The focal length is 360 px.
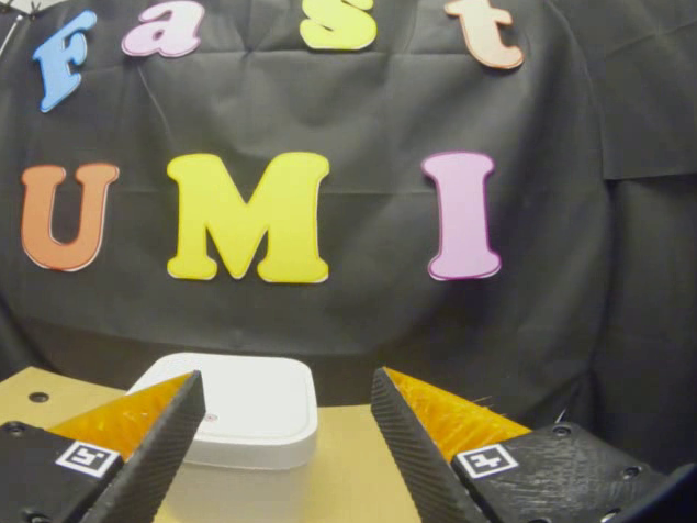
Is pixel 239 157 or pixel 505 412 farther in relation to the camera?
pixel 505 412

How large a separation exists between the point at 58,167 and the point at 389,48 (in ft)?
2.963

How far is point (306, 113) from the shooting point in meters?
0.707

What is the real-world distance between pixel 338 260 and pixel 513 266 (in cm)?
39.7

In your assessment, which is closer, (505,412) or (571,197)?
(571,197)

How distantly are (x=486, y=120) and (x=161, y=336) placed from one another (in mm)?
916

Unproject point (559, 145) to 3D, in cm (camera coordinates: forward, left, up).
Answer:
(70.0, -53.1, 29.4)

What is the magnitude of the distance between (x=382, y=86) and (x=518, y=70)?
1.216 feet

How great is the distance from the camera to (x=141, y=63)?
0.640 m

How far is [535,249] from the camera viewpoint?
733 mm

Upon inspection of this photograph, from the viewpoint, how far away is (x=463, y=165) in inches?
27.74

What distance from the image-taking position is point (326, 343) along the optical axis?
73.3cm

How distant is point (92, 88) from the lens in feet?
2.053

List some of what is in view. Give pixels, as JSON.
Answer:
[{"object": "wooden desktop", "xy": [346, 520]}]

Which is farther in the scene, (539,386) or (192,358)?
(539,386)

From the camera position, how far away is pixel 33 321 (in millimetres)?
627

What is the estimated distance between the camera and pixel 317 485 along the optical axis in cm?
50.1

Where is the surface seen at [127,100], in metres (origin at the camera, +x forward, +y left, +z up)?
(0.645, 0.529, 0.439)
